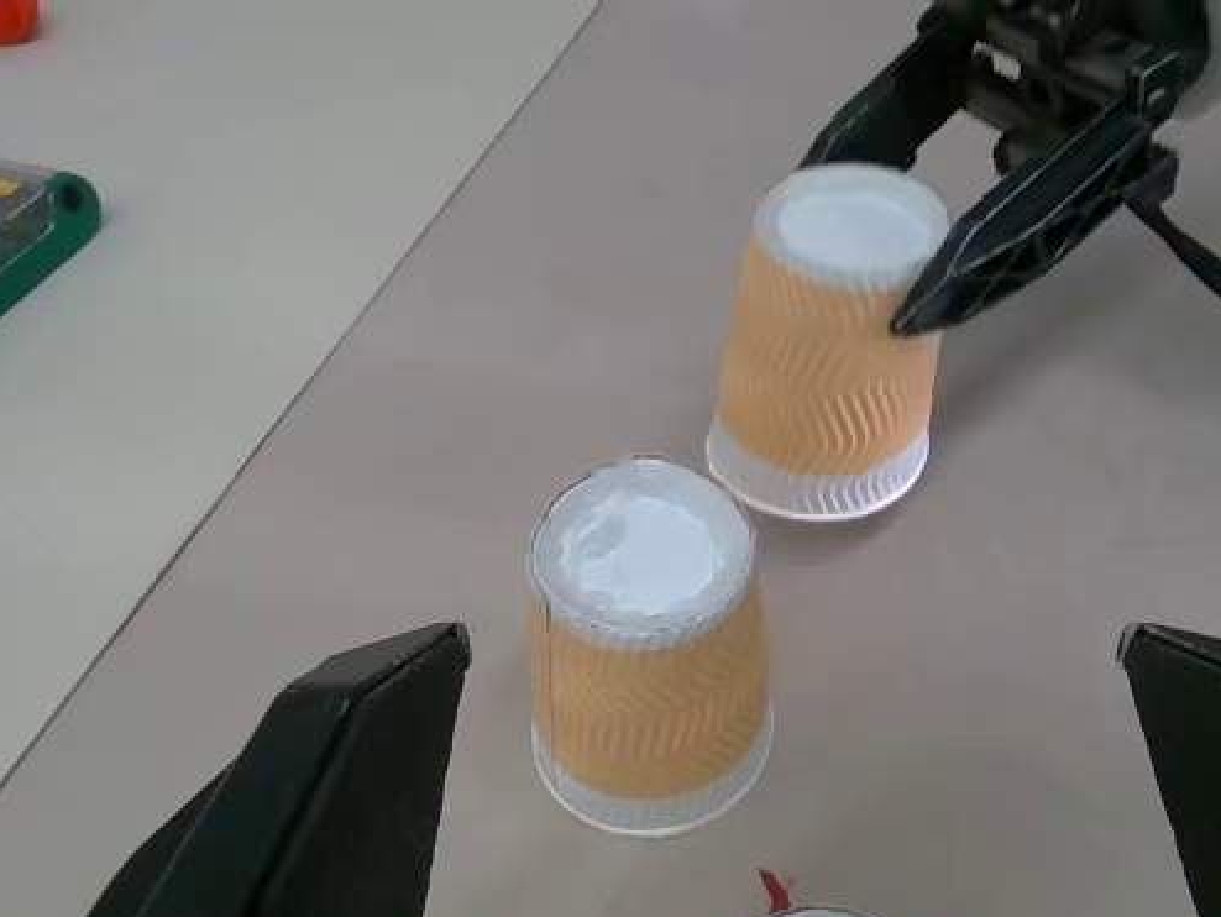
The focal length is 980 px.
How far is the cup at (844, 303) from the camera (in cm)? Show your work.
True span ≈ 10.6 cm
Opposite edges: (804, 518), (871, 166)
Apparent span = √((871 - 804)² + (518 - 166)²) = 358 px
Depth = focal length × true span / apparent span = 980 × 10.6 / 358 = 29.0 cm
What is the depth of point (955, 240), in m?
0.256
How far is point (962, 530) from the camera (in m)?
0.332
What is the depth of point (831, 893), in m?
0.253
